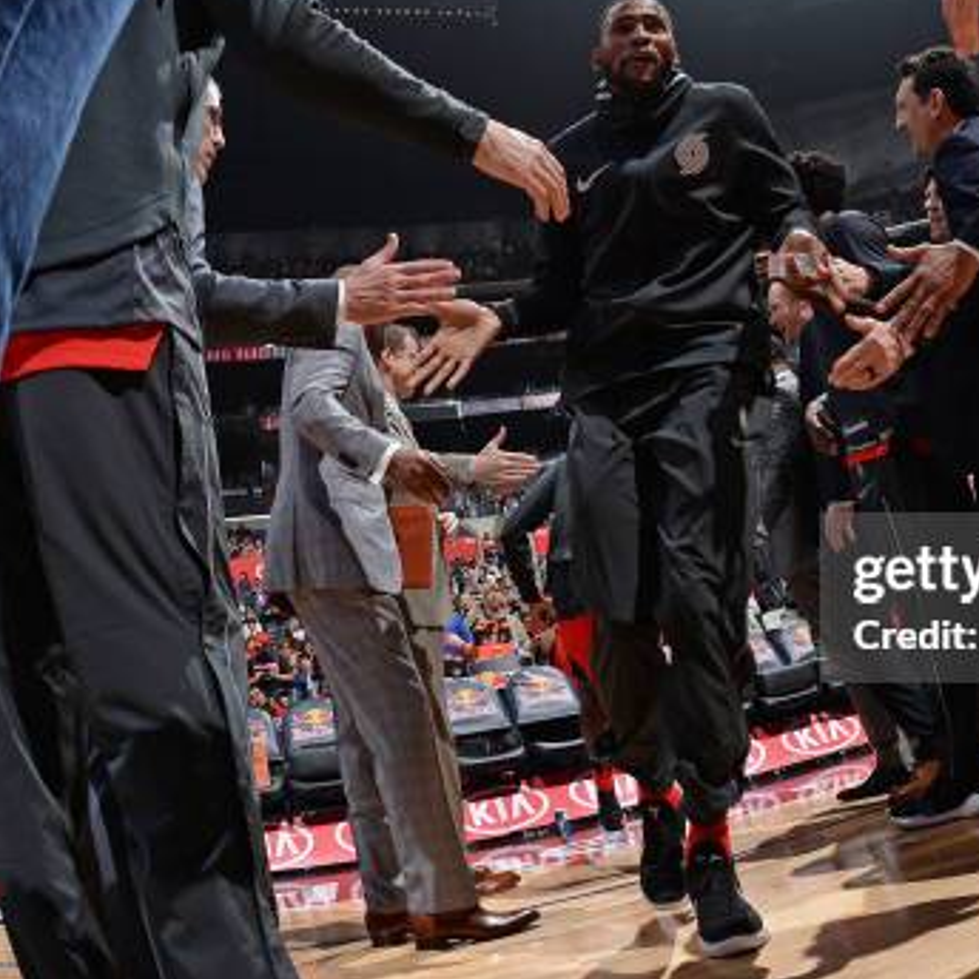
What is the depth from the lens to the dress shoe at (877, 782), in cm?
493.8
